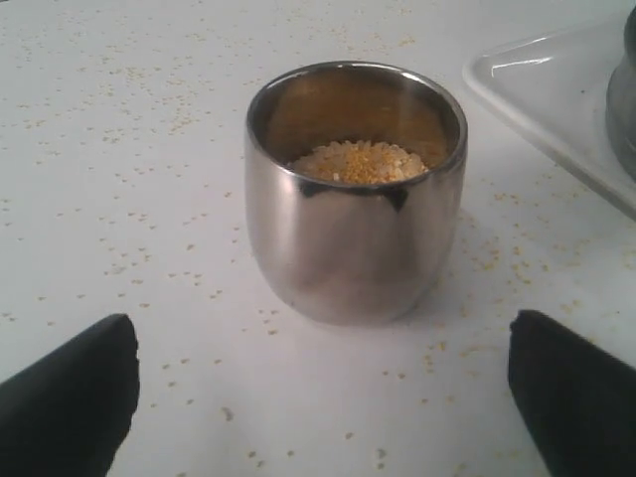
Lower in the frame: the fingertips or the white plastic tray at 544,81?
In the frame, the fingertips appear lower than the white plastic tray at 544,81.
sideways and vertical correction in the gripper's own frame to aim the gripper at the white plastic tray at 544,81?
Move 13.9 centimeters right and 4.3 centimeters up.
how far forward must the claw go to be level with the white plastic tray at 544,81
It's 21.4 centimeters.
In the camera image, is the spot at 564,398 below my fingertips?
Yes.
